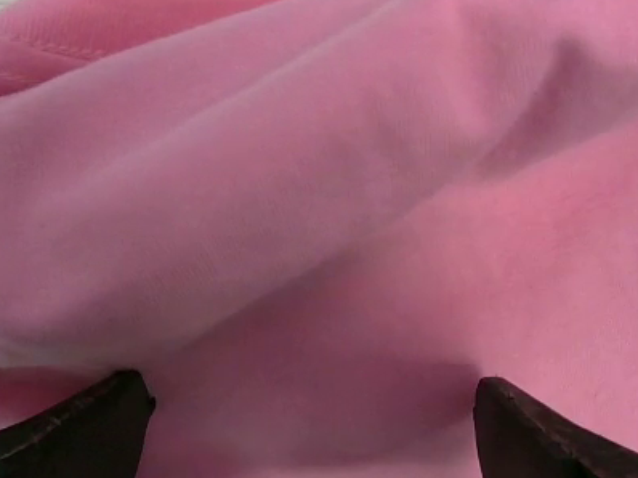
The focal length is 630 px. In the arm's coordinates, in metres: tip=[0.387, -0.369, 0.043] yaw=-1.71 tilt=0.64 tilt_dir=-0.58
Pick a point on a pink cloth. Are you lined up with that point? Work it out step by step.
Pink cloth: at (513, 153)
Spot straight below the gripper: (306, 389)
Error right in the picture ≈ 0.042 m
Error up in the picture ≈ 0.054 m
Picture right, in the arm's axes = (cos(yaw), sin(yaw)) = (cos(-1.71), sin(-1.71)) = (-0.139, -0.990)
Picture up, in the arm's axes = (-sin(yaw), cos(yaw)) = (0.990, -0.139)
Move = error right * picture right + error up * picture up = 0.042 * (-0.139, -0.990) + 0.054 * (0.990, -0.139) = (0.048, -0.049) m
Goal = tip + move = (0.387, -0.369) + (0.048, -0.049) = (0.435, -0.418) m
Length of the move = sqrt(0.048^2 + (-0.049)^2) = 0.069 m
Lined up (within 0.02 m)? 0.069 >= 0.02, so no
